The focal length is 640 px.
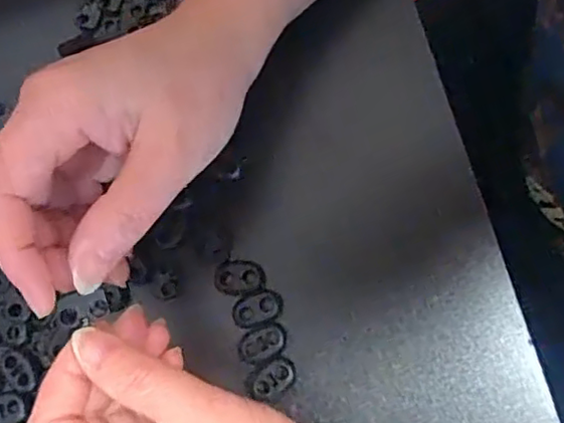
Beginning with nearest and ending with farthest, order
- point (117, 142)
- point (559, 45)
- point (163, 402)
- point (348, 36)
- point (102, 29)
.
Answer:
point (163, 402), point (117, 142), point (559, 45), point (102, 29), point (348, 36)

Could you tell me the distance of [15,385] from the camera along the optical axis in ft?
0.929

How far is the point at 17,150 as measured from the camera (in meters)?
0.197

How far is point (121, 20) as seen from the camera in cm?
32.0

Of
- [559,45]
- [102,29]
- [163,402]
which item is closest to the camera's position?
[163,402]

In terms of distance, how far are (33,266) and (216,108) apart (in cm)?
8.4

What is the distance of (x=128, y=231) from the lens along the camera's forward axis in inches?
8.25

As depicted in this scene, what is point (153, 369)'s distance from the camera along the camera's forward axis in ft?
0.659

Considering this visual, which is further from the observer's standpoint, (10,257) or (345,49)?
(345,49)

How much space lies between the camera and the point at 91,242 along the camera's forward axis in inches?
8.12

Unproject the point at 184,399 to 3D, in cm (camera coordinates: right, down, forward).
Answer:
(-3.0, 5.9, 19.5)

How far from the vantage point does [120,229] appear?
8.18 inches

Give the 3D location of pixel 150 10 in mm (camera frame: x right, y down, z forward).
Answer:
(-66, -101, 318)

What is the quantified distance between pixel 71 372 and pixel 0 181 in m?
0.067

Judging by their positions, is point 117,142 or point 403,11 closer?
point 117,142

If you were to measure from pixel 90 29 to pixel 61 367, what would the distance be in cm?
18.6

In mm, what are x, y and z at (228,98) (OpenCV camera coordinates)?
(-20, -41, 232)

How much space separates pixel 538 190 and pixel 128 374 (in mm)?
248

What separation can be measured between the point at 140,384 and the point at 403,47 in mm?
248

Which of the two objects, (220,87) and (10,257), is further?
(220,87)

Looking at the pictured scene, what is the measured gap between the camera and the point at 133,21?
0.317 meters

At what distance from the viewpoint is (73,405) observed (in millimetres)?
202

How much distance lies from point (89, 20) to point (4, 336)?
0.162 m
